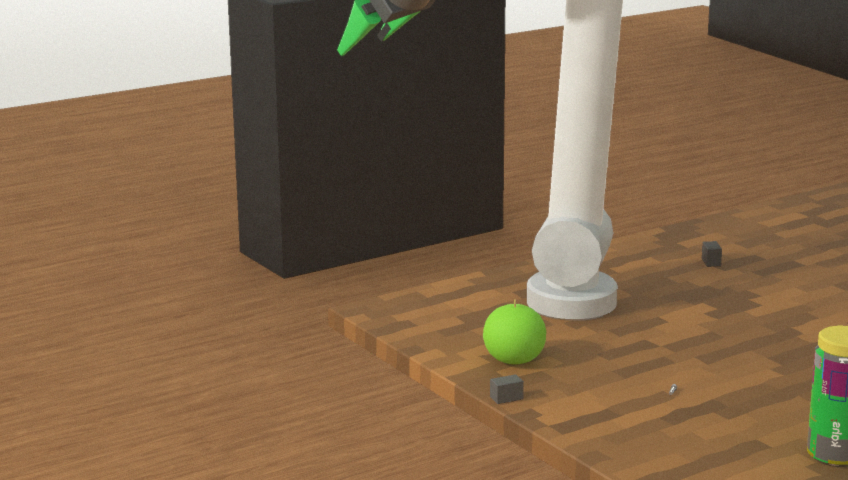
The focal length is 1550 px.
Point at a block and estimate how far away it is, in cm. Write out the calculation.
Position in the image: (506, 389)
Edges: (490, 392), (523, 386)
Apparent span = sqrt((523 - 490)**2 + (392 - 386)**2) = 34 px
Physical span ~ 4.0 cm
Depth = focal length * physical span / apparent span = 1550 * 4.0 / 34 = 182.4 cm
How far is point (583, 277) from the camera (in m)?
2.120
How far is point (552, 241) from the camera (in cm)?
211.5
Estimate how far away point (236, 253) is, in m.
4.562
